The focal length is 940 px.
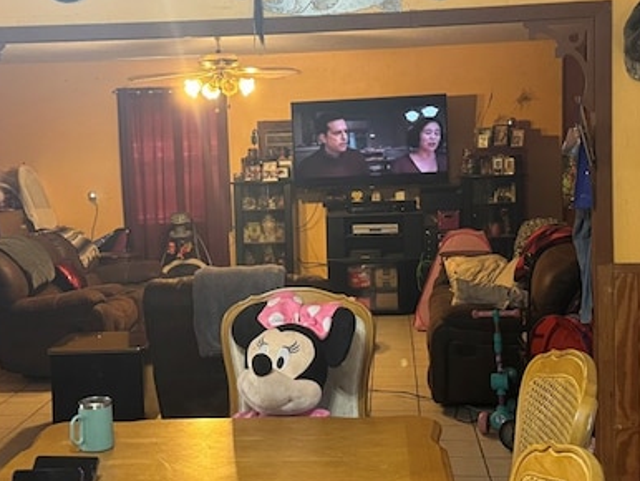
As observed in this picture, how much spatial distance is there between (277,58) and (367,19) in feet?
15.1

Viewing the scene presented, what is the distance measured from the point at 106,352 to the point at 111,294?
2.18 m

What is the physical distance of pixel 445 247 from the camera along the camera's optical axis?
708 centimetres

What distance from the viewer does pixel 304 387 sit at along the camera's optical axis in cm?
274

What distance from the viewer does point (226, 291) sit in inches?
171

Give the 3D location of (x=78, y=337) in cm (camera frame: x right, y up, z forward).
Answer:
(-124, -50, 483)

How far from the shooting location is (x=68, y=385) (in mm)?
4245

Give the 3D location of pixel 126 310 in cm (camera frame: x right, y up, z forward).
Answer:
(-123, -45, 598)

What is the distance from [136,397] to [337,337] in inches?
67.5

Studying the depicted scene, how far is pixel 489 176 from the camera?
7.73 meters

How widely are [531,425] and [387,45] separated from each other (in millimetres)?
5939

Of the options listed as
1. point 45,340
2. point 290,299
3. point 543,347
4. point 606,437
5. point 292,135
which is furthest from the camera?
point 292,135

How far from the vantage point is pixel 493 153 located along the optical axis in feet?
25.8

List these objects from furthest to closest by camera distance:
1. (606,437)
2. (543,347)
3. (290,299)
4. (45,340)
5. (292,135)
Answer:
(292,135), (45,340), (543,347), (606,437), (290,299)

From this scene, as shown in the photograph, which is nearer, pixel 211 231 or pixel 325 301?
pixel 325 301

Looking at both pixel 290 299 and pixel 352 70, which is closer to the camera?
pixel 290 299

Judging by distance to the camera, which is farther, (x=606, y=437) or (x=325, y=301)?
(x=606, y=437)

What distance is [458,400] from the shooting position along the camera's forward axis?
4.93m

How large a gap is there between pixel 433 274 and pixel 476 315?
2.39 metres

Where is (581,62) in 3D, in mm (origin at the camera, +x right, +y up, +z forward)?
(976, 667, 3521)

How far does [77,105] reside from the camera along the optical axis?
8.22 metres

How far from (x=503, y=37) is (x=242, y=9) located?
4.22 metres

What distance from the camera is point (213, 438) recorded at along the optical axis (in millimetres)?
2389
